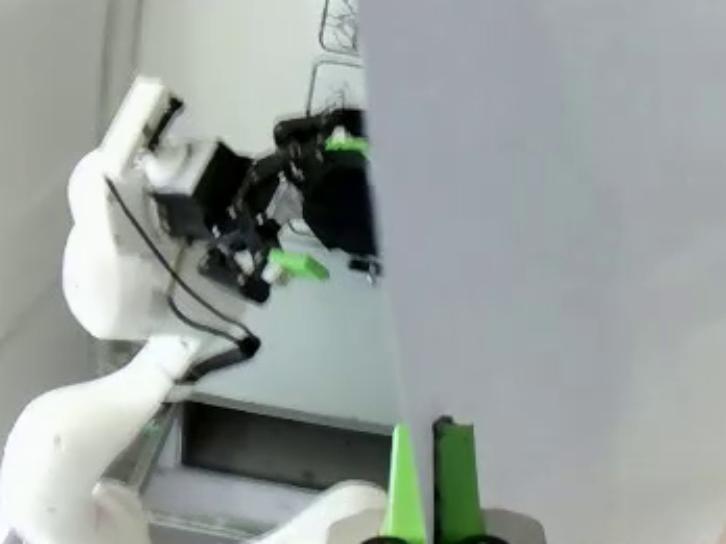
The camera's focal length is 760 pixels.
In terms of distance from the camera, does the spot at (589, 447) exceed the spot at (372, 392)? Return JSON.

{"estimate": false}

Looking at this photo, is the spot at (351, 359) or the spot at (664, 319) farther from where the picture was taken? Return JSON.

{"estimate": "spot at (351, 359)"}

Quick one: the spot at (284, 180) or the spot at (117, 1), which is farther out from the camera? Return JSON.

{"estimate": "spot at (117, 1)"}

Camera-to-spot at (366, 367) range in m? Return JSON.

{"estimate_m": 4.80}

